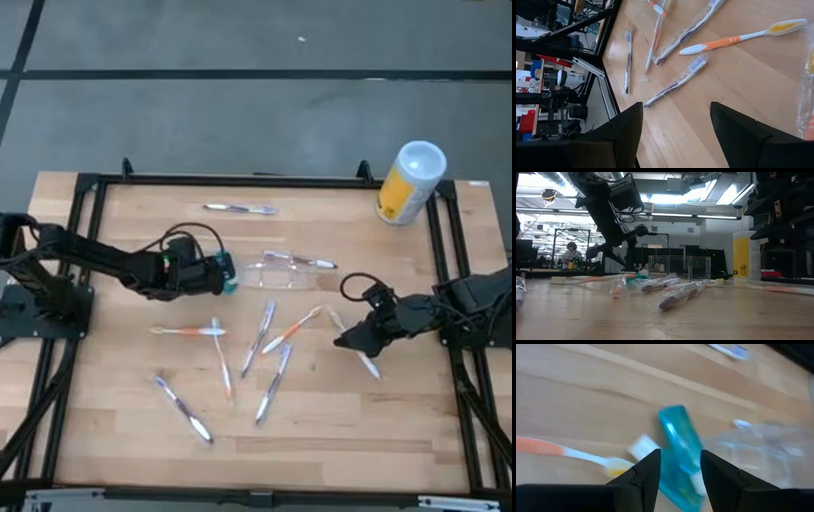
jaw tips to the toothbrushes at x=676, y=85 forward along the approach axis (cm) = 16.4
